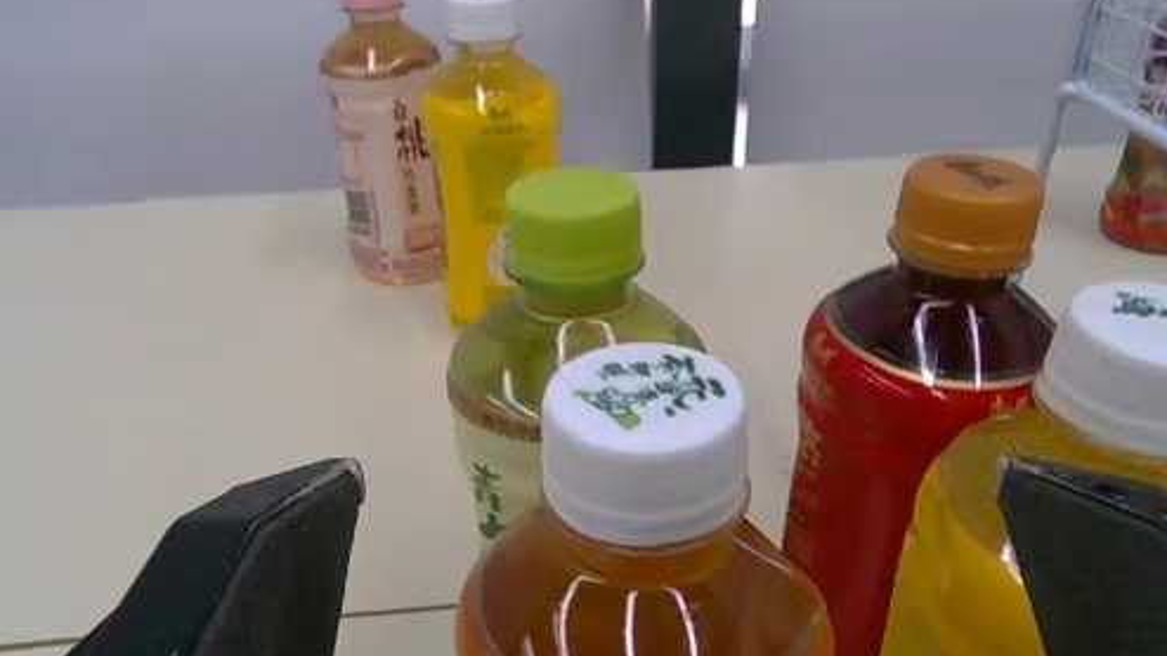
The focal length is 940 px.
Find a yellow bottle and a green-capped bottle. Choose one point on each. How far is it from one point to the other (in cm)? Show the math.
Yellow bottle: at (492, 109), depth ≈ 39.0 cm
Green-capped bottle: at (577, 303), depth ≈ 20.1 cm
Offset in the image plane ≈ 10.9 cm
Depth offset = 39.0 - 20.1 = 18.9 cm
Total distance = √(offset in the image plane² + depth offset²) = √(10.9² + 18.9²) = 21.8 cm
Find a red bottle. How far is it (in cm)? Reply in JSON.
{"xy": [922, 350], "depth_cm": 20.4}
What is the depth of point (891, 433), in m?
0.209
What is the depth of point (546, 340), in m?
0.203
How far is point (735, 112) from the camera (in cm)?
79.6
